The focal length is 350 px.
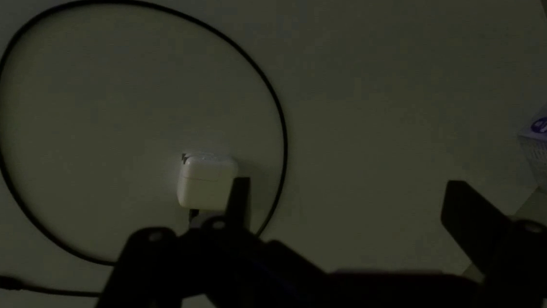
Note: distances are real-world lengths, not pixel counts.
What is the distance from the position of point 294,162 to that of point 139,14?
18.4 cm

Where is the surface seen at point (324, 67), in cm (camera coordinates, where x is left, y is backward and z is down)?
(-4.9, -33.8, -8.3)

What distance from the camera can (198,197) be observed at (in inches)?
11.57

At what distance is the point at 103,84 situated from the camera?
0.279 m

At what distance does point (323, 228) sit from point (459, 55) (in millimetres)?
244

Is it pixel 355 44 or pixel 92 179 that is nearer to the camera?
pixel 92 179

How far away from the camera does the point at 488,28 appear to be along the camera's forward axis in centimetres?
39.5

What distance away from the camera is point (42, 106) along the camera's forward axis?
269 millimetres

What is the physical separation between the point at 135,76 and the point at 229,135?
90 mm

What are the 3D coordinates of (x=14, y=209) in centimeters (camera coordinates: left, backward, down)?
(19.7, -27.8, 4.3)

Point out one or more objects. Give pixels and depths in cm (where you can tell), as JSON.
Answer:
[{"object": "adapter", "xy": [207, 182], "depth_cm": 29.4}, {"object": "board", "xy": [370, 98], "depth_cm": 36.2}, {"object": "free plug", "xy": [5, 282], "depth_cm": 28.6}, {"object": "cable", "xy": [114, 1]}]

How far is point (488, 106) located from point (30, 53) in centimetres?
46.1

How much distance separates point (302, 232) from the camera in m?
0.370

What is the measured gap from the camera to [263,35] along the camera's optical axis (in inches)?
12.29

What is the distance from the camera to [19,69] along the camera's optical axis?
25.9 centimetres

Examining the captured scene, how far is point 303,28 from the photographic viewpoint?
32.3 cm

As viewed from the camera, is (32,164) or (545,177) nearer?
(32,164)

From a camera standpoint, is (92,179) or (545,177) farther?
(545,177)
